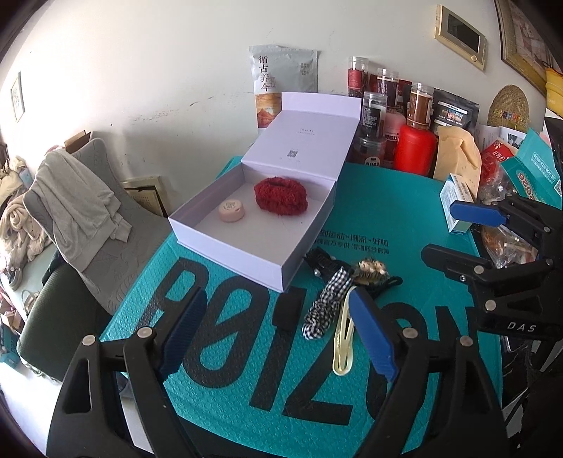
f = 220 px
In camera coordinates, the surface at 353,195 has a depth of 0.493 metres.
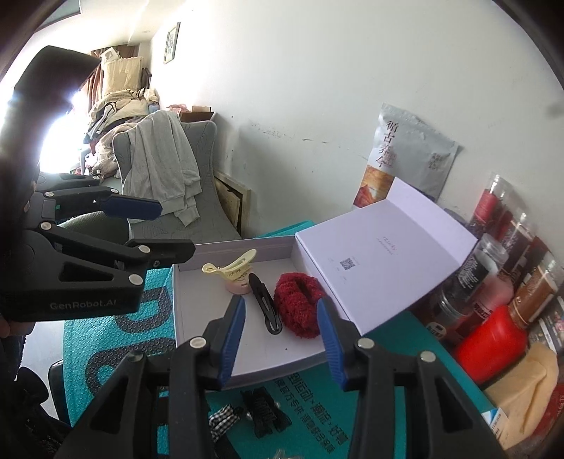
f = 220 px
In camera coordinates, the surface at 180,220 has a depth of 0.803 metres.
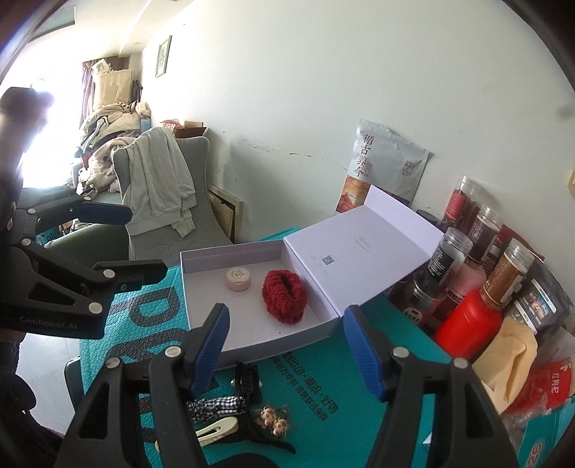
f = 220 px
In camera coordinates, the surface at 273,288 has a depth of 0.364 metres.
